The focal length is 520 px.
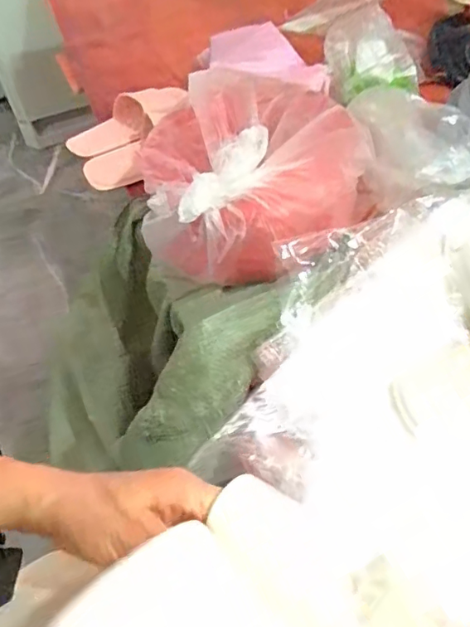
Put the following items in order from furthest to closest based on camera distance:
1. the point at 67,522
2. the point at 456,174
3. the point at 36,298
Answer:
the point at 36,298
the point at 456,174
the point at 67,522

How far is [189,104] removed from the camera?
2.183 ft

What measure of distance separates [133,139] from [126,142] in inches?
0.85

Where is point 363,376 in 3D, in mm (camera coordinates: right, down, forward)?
(128, 63, 519)

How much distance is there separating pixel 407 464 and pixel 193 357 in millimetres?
230

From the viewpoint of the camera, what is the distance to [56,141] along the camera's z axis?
165.0 cm

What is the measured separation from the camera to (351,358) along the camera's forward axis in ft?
1.714

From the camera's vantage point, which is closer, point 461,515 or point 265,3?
point 461,515

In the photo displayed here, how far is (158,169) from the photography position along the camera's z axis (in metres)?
0.612

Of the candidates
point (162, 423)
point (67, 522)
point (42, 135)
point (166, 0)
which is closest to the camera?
point (67, 522)

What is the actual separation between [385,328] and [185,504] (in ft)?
1.056

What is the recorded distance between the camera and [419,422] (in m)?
0.502

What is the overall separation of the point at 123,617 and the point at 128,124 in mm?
794

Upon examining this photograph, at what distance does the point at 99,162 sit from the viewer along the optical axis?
2.677ft

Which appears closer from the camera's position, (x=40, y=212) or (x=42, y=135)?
(x=40, y=212)

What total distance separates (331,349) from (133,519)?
0.976ft

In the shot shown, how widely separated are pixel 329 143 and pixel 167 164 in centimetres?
18.6

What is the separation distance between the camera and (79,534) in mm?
270

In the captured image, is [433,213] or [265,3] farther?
[265,3]

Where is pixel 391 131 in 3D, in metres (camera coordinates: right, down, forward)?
(0.198, -0.230, 0.660)

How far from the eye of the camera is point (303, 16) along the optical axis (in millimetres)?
1025

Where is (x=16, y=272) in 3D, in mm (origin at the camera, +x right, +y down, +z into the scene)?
(-613, -115, 1445)

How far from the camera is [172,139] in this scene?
66.4cm
